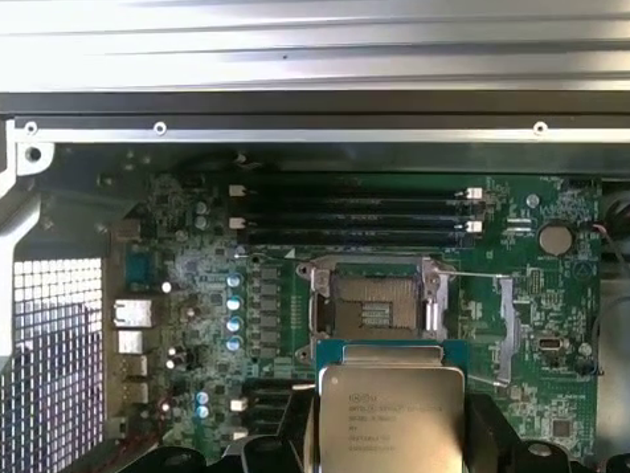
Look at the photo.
What's the distance from my viewpoint to the spot at (409, 245)? Report lengths in millimeters.
Roughly 335 millimetres
Which is closer: the spot at (93, 162), the spot at (33, 114)?
The spot at (33, 114)
For this image, is the spot at (466, 335) less than 200 millimetres away from the camera? Write 1 for yes and 0 for no.
0
Could you tell me how far apart the spot at (491, 106) and the spot at (629, 77) really are? Report lengths in millimeters.
Roughly 222 millimetres
The spot at (491, 106) is how far from the camera? Report lengths in millimeters.
Roughly 185 millimetres
The spot at (217, 64) is how far from the camera? Report lengths in millimeters.
Roughly 376 millimetres
Tell me the distance from the camera to the spot at (629, 77). Report lengths in millimeters.
Roughly 340 millimetres
